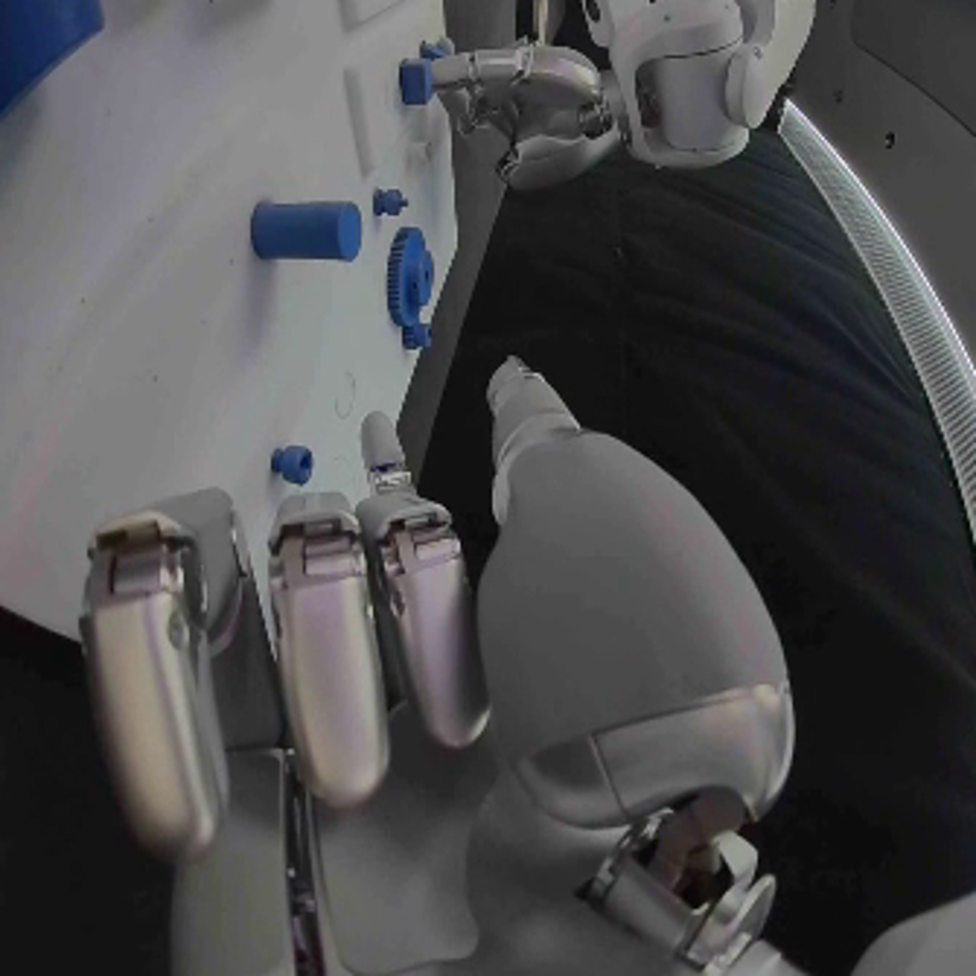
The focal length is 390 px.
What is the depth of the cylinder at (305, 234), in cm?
10.8
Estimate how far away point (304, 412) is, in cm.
17.1
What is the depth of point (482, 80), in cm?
22.6
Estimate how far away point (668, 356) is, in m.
0.924
